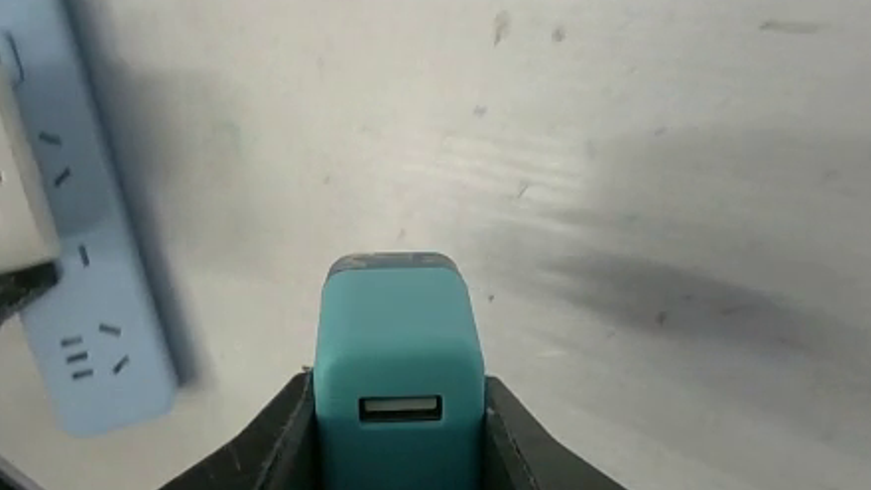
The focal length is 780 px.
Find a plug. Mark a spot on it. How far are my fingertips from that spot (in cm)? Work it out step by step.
Where the fingertips would meet: pixel (401, 394), depth ≈ 14.9 cm
Plug: pixel (397, 407), depth ≈ 12.0 cm
Forward = object depth - fingertip depth = 12.0 - 14.9 = -2.9 cm
Right of the fingertips ≈ 0.0 cm
Down from the fingertips ≈ -0.1 cm
Straight-line distance = √(forward² + right² + down²) = √((-2.9)² + 0.0² + (-0.1)²) = 2.9 cm
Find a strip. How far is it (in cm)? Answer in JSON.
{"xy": [76, 209], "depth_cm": 28.0}
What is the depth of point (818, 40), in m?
0.148
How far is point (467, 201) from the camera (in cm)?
20.8
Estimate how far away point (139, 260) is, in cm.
29.1
